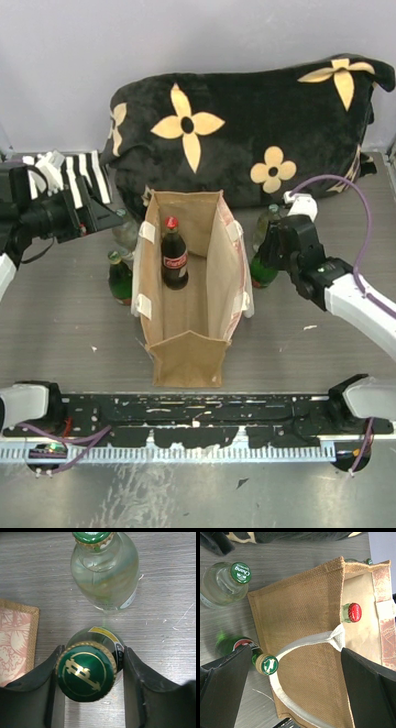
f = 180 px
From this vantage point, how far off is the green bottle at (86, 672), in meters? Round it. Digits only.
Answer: 0.08
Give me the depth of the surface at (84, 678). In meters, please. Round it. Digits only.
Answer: 0.08
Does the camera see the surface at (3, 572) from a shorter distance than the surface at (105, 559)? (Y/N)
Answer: N
